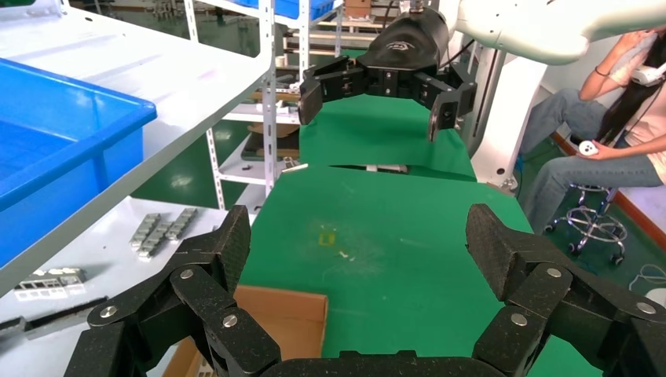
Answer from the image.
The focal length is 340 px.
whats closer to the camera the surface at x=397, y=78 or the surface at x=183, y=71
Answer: surface at x=397, y=78
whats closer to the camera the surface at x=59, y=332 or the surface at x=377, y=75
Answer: surface at x=377, y=75
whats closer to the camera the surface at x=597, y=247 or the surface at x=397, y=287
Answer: surface at x=397, y=287
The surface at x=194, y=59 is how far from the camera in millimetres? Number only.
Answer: 681
